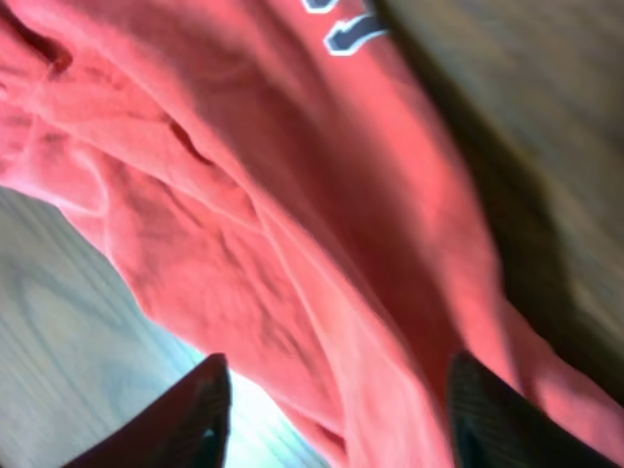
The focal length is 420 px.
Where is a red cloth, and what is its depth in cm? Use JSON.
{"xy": [239, 155], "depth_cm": 16.1}
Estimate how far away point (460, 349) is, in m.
0.15
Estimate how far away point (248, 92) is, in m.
0.17
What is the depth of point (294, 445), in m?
0.23
